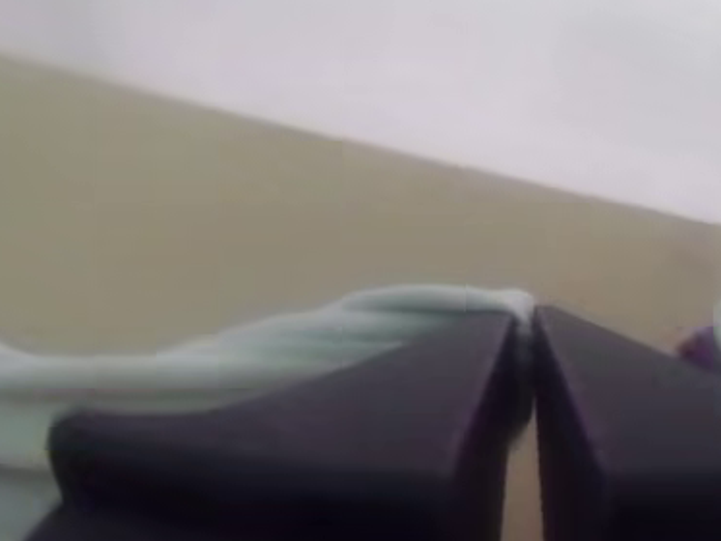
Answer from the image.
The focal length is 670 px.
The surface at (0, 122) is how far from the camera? approximately 53.2 cm
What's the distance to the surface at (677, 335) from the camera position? approximately 37.3 cm
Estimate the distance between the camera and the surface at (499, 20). approximately 48.9 cm
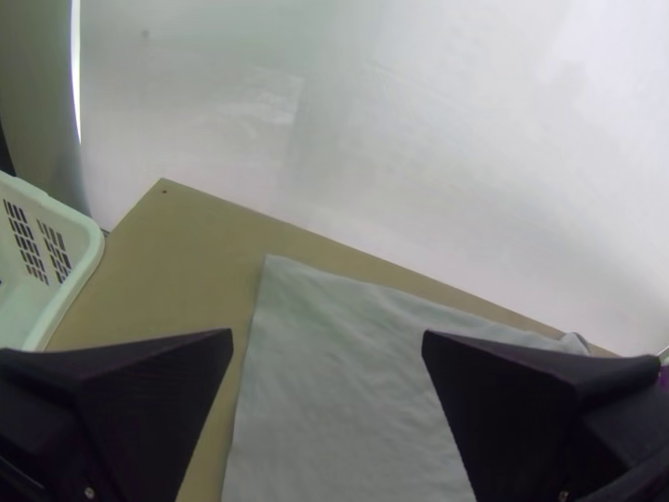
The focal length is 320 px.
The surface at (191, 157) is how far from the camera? approximately 53.1 cm
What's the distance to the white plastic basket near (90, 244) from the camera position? approximately 30.0 cm
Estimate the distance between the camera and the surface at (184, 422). approximately 7.1 cm
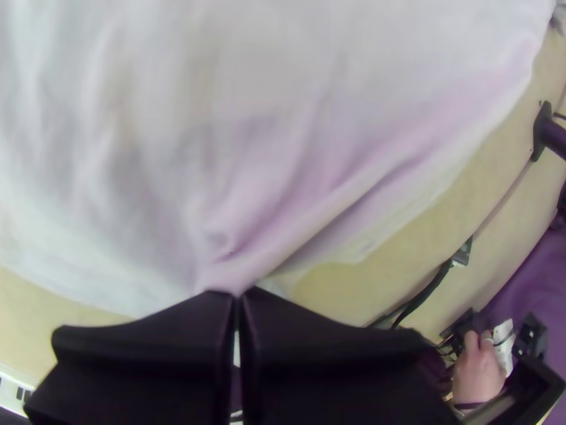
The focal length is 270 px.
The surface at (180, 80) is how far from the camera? approximately 7.9 cm
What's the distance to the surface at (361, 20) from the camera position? approximately 8.4 cm
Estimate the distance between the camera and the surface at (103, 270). approximately 11.2 cm
